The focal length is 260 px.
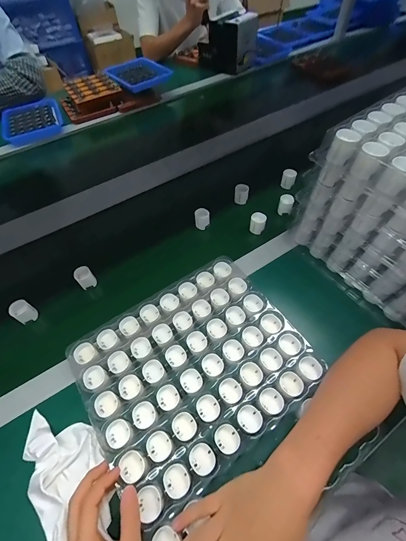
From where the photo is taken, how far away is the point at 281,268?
480 mm

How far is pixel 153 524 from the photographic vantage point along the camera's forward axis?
0.908 feet

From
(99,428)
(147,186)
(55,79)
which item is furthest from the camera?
(55,79)

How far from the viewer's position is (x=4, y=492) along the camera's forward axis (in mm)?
417

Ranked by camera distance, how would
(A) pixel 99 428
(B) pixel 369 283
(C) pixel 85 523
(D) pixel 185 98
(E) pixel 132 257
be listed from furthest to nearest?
1. (D) pixel 185 98
2. (E) pixel 132 257
3. (B) pixel 369 283
4. (A) pixel 99 428
5. (C) pixel 85 523

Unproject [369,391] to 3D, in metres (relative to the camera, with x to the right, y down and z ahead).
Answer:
(0.196, 0.142, 0.308)

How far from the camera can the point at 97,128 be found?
32.88 inches

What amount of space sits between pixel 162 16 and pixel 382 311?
4.631 ft

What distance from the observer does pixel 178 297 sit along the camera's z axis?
0.433m

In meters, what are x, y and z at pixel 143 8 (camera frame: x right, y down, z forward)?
(-0.234, -1.025, 1.026)

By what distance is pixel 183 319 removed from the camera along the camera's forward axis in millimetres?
413

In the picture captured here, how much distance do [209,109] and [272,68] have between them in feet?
0.903

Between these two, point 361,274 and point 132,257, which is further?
point 132,257

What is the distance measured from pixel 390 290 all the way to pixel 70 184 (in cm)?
93.9

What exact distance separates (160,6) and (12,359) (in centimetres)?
140.8

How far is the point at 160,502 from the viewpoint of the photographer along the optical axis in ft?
0.957

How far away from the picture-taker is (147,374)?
1.211 ft

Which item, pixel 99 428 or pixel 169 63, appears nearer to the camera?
pixel 99 428

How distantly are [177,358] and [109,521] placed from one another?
19.5cm

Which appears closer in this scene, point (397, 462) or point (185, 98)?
point (397, 462)

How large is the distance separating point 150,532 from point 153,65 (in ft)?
3.968

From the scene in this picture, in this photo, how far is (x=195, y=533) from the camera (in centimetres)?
26.1

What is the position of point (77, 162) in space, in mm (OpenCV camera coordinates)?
(-414, -357, 863)
